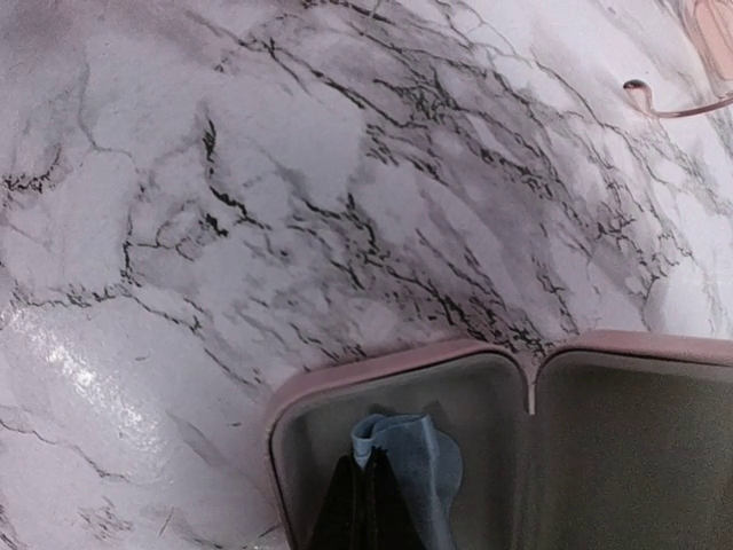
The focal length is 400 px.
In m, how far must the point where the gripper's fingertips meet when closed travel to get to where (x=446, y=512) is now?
0.03

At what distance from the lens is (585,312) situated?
12.0cm

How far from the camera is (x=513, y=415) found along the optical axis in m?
0.10

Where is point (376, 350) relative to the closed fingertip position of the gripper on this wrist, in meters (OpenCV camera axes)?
(0.004, -0.032, 0.006)

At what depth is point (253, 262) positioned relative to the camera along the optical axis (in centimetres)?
9.1

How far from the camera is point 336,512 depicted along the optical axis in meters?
0.07

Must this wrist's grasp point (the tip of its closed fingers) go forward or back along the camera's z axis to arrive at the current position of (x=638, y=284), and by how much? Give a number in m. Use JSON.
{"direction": "forward", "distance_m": 0.036}

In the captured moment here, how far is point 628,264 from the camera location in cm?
12.7

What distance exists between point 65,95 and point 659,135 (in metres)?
0.22

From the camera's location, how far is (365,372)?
94mm

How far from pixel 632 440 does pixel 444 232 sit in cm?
7.2

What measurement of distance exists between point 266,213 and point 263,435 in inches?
2.17

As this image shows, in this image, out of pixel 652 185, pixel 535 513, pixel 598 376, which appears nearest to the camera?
pixel 598 376

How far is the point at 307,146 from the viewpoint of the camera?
9.5 centimetres

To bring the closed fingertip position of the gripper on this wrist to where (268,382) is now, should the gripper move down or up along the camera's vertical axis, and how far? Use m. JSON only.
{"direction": "up", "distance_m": 0.025}

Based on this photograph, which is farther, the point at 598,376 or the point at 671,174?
the point at 671,174

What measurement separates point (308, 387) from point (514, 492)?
73mm

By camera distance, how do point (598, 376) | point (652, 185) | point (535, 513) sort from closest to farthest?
point (598, 376) < point (535, 513) < point (652, 185)

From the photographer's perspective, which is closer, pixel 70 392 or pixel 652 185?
pixel 70 392

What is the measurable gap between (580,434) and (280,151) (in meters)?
0.10

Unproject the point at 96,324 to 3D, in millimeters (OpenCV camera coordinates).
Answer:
(-63, 13, 81)

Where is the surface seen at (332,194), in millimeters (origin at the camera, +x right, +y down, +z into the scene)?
(-6, -19, 96)

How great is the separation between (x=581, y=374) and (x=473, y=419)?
3.4 cm

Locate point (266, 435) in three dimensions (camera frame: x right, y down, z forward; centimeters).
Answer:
(-2.3, 4.1, 9.2)

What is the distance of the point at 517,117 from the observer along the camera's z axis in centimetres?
11.2

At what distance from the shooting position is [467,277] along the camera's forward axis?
10.7 cm
